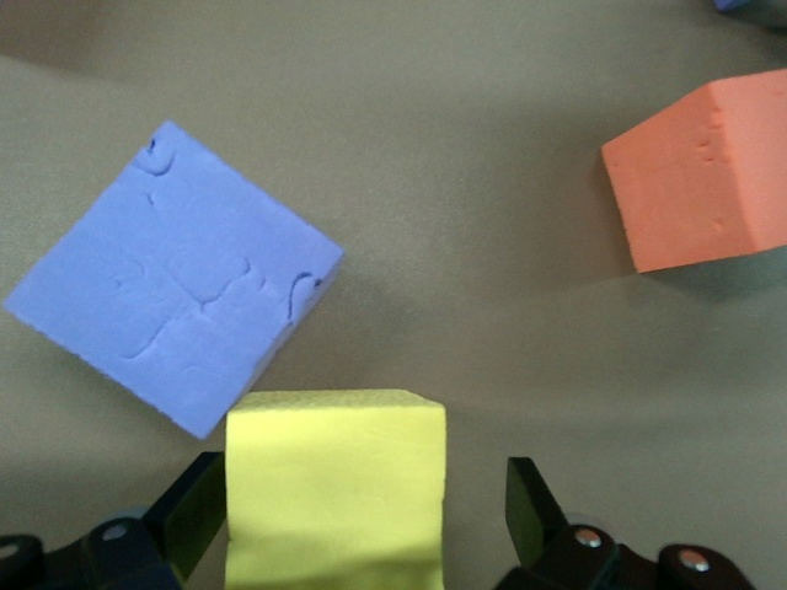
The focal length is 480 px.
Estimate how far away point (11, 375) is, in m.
0.162
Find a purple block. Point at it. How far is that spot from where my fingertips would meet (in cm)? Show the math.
Where the fingertips would meet: at (367, 480), depth ~ 16.4 cm
Purple block: at (172, 301), depth ~ 11.9 cm
Forward = object depth - fingertip depth = 11.9 - 16.4 = -4.5 cm
Right of the fingertips ~ -4.6 cm
Down from the fingertips ~ -6.2 cm
Straight-line distance = sqrt(forward**2 + right**2 + down**2) = sqrt((-4.5)**2 + (-4.6)**2 + (-6.2)**2) = 8.9 cm
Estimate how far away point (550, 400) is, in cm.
20.3
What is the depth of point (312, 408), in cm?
12.8
